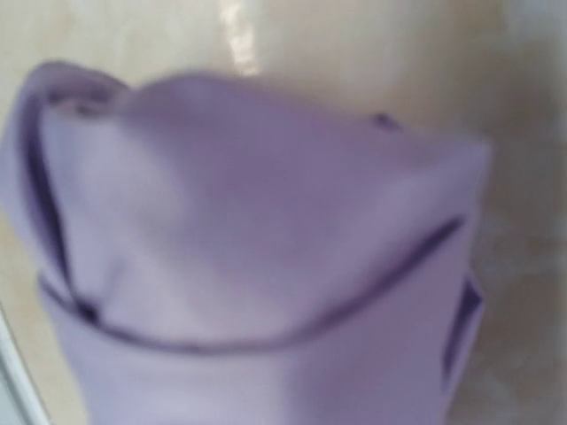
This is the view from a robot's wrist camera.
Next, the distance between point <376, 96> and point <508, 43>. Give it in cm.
2.7 centimeters

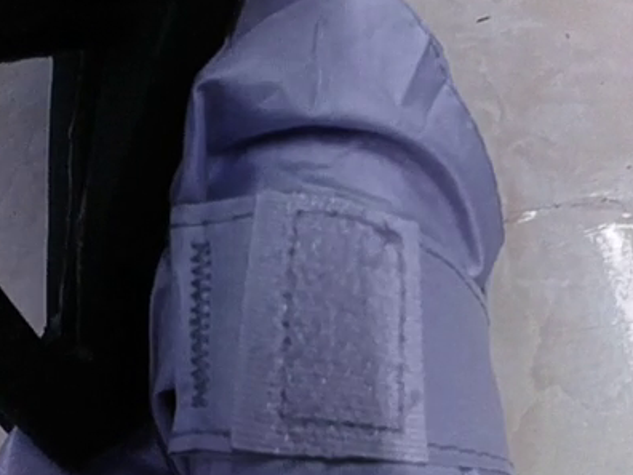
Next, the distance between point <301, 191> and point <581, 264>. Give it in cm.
9.6 centimeters

